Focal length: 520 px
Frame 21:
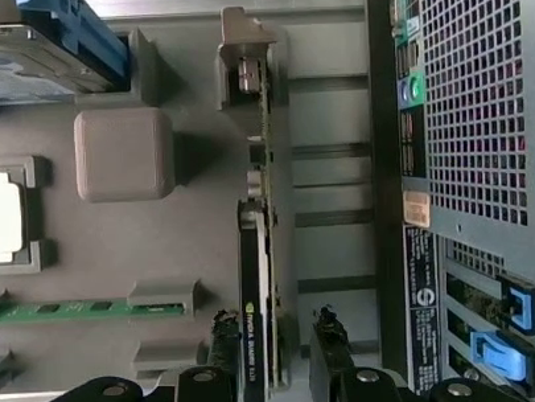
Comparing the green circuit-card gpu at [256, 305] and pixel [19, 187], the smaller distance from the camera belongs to the green circuit-card gpu at [256, 305].
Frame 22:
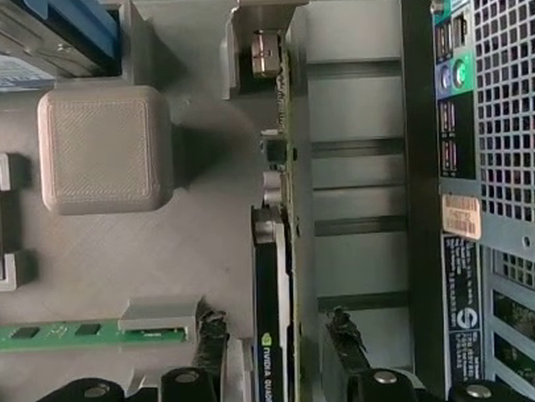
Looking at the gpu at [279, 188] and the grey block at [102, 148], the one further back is the gpu.
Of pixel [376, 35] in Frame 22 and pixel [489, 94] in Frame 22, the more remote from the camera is pixel [376, 35] in Frame 22.
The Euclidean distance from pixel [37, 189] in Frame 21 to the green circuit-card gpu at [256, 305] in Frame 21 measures 15 centimetres.
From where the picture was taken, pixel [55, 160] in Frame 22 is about 12 centimetres away.
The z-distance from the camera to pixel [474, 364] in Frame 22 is 26 centimetres.
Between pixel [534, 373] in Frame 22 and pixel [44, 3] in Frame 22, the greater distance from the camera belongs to pixel [534, 373] in Frame 22.
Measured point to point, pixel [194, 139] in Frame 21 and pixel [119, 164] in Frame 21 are 14 centimetres apart.
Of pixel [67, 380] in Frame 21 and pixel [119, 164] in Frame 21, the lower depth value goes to pixel [119, 164] in Frame 21.
